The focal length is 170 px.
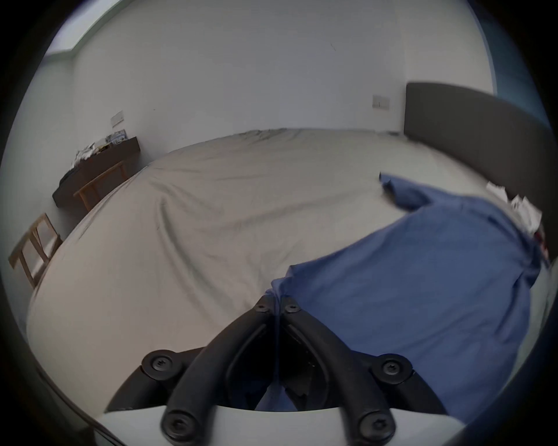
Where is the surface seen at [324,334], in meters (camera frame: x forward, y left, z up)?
(0.063, -0.021, -0.050)

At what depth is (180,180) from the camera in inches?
17.10

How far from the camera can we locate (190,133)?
100.4 cm

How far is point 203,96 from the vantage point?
2.783 ft

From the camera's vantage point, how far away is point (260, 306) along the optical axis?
0.090 m

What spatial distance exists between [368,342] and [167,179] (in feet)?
2.099

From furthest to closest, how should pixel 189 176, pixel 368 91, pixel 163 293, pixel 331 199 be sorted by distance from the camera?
pixel 368 91 → pixel 189 176 → pixel 331 199 → pixel 163 293

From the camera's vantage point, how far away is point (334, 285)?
155mm

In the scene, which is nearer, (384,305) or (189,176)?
(384,305)

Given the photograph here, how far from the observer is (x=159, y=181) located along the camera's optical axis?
468 millimetres

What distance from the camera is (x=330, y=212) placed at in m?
0.250

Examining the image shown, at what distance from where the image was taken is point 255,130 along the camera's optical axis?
1.051 m

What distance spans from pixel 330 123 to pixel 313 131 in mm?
269

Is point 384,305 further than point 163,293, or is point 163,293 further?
point 163,293

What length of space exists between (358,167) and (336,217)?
0.253 meters

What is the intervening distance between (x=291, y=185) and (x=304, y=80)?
41.17 inches

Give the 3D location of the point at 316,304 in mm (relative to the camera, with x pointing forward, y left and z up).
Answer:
(142, -35, -76)

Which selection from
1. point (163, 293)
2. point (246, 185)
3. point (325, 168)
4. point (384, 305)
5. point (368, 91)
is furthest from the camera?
point (368, 91)

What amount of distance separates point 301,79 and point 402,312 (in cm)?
129.0

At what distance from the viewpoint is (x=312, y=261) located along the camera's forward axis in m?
0.177

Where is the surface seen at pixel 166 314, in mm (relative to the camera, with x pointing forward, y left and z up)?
(133, 121, -98)

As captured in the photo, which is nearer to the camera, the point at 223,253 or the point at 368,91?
the point at 223,253

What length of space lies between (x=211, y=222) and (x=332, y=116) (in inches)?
47.20
